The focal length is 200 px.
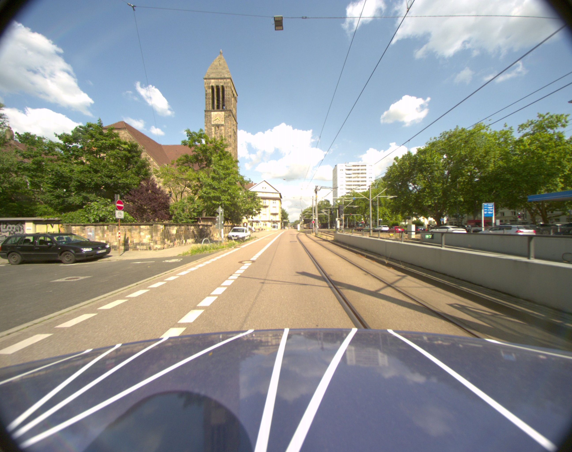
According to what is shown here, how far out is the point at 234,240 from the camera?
61.2ft

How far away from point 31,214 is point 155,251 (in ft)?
65.5

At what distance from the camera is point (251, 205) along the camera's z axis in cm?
2485

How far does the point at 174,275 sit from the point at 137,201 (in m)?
15.4

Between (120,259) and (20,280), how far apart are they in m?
3.90

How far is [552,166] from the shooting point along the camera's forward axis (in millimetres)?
38138

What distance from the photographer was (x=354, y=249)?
12382 mm

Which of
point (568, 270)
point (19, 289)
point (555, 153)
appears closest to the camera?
point (19, 289)

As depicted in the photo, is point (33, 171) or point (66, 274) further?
point (33, 171)

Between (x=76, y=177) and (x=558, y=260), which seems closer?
(x=558, y=260)

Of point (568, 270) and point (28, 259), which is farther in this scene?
point (28, 259)

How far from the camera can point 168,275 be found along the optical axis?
733 cm

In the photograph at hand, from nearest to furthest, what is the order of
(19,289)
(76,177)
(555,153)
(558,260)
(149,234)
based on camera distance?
(19,289) < (558,260) < (149,234) < (76,177) < (555,153)

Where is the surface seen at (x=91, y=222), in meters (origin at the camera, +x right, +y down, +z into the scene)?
(-13.95, -0.42, 14.29)

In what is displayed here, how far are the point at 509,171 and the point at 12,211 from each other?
71.6 metres

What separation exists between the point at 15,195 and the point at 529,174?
70301 millimetres

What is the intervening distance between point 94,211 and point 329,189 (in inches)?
1031

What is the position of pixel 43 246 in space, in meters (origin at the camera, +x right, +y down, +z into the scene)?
(-12.09, 0.93, 9.98)

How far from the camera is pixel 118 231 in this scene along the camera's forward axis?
13343 mm

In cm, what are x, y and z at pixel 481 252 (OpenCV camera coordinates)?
(1167, 147, 1205)

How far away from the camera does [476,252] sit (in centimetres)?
1216

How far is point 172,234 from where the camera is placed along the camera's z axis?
14762 mm

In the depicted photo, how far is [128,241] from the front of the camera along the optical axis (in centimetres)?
1336
